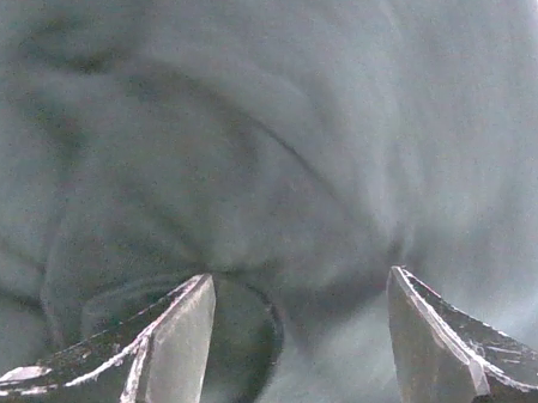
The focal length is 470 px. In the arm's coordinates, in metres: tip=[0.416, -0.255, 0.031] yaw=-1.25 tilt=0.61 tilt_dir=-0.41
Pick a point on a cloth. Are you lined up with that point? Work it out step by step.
Cloth: at (291, 116)
Spot straight below the gripper: (290, 276)
Gap right in the image ~ 0.004 m
Gap up in the image ~ 0.050 m
Image right, in the arm's axes = (cos(yaw), sin(yaw)) = (cos(-1.25), sin(-1.25)) = (0.315, -0.949)
Image up, in the arm's axes = (-sin(yaw), cos(yaw)) = (0.949, 0.315)
Move = gap right * image right + gap up * image up = 0.004 * (0.315, -0.949) + 0.050 * (0.949, 0.315) = (0.049, 0.012) m
New position = tip + move = (0.416, -0.255) + (0.049, 0.012) = (0.465, -0.243) m
Length of the move = sqrt(0.049**2 + 0.012**2) = 0.050 m
Lined up (within 0.02 m)? 0.050 >= 0.02, so no
